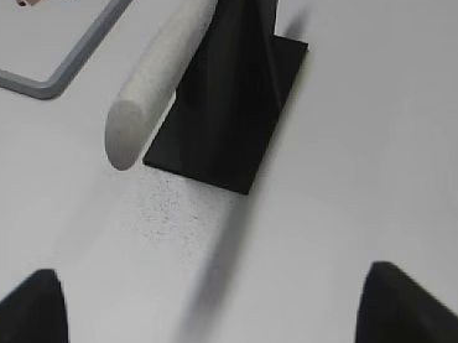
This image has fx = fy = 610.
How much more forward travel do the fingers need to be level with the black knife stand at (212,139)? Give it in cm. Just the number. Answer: 27.1
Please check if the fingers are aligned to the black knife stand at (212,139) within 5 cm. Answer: no
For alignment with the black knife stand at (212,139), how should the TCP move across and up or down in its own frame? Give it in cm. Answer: right 0.3; down 6.1
